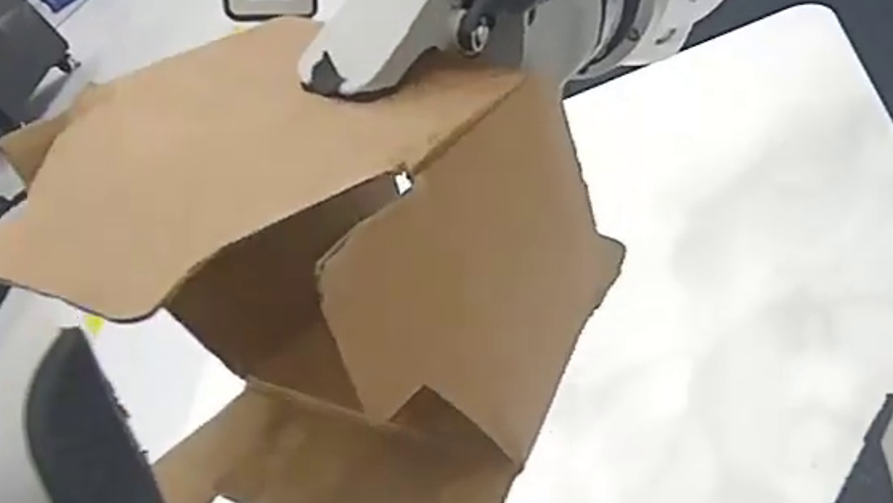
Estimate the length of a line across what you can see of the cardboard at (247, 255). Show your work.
True size ≈ 13.8 cm
Edges: (8, 138), (549, 404)
Apparent size = √((549 − 8)² + (404 − 138)²) = 603 px
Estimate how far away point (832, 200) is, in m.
0.483
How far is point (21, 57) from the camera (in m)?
3.737
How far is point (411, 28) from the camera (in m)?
0.183
